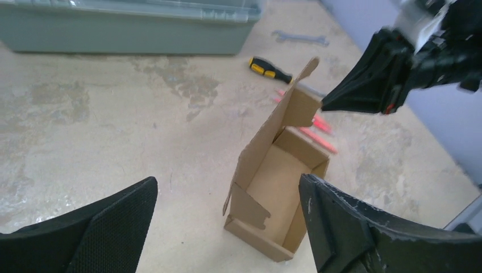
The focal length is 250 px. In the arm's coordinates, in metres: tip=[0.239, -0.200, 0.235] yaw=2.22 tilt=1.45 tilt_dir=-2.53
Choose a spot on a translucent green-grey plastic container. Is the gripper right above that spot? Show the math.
Translucent green-grey plastic container: pixel (114, 27)
Spot straight below the gripper: (190, 246)
Offset right in the image ≈ -0.166 m
Offset up in the image ≈ 0.296 m
Image right, in the arm's axes = (cos(yaw), sin(yaw)) = (cos(2.22), sin(2.22)) = (-0.605, 0.797)
Image up, in the arm's axes = (-sin(yaw), cos(yaw)) = (-0.797, -0.605)
Move = offset right × image right + offset up × image up = -0.166 × (-0.605, 0.797) + 0.296 × (-0.797, -0.605) = (-0.135, -0.311) m
Goal = tip + move = (0.239, -0.200) + (-0.135, -0.311) = (0.104, -0.511) m
Length of the move = √((-0.135)² + (-0.311)²) = 0.339 m
Lined up (within 0.02 m)? 0.339 ≥ 0.02, so no
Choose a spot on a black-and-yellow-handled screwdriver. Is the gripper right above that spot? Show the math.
Black-and-yellow-handled screwdriver: pixel (261, 66)
Spot straight below the gripper: (190, 246)
Offset right in the image ≈ 0.100 m
Offset up in the image ≈ 0.350 m
Image right, in the arm's axes = (cos(yaw), sin(yaw)) = (cos(2.22), sin(2.22)) = (-0.605, 0.797)
Image up, in the arm's axes = (-sin(yaw), cos(yaw)) = (-0.797, -0.605)
Move = offset right × image right + offset up × image up = 0.100 × (-0.605, 0.797) + 0.350 × (-0.797, -0.605) = (-0.339, -0.132) m
Goal = tip + move = (0.239, -0.200) + (-0.339, -0.132) = (-0.100, -0.332) m
Length of the move = √((-0.339)² + (-0.132)²) = 0.364 m
Lined up (within 0.02 m)? 0.364 ≥ 0.02, so no
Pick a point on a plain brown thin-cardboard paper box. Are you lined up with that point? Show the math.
Plain brown thin-cardboard paper box: pixel (278, 156)
Spot straight below the gripper: (190, 246)
Offset right in the image ≈ 0.136 m
Offset up in the image ≈ 0.156 m
Image right, in the arm's axes = (cos(yaw), sin(yaw)) = (cos(2.22), sin(2.22)) = (-0.605, 0.797)
Image up, in the arm's axes = (-sin(yaw), cos(yaw)) = (-0.797, -0.605)
Move = offset right × image right + offset up × image up = 0.136 × (-0.605, 0.797) + 0.156 × (-0.797, -0.605) = (-0.207, 0.014) m
Goal = tip + move = (0.239, -0.200) + (-0.207, 0.014) = (0.032, -0.186) m
Length of the move = √((-0.207)² + 0.014²) = 0.207 m
Lined up (within 0.02 m)? 0.207 ≥ 0.02, so no
